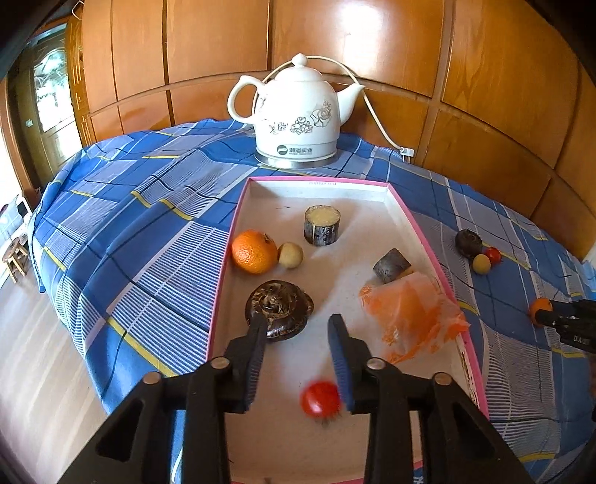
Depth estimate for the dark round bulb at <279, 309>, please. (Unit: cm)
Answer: 15.4 centimetres
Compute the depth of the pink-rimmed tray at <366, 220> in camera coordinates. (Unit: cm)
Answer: 26.5 centimetres
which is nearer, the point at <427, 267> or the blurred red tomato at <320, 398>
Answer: the blurred red tomato at <320, 398>
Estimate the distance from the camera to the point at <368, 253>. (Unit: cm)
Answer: 22.8 centimetres
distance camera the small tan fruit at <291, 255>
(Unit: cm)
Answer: 19.7 centimetres
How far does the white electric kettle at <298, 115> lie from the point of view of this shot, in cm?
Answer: 29.4 centimetres
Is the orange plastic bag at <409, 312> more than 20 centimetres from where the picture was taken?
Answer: no
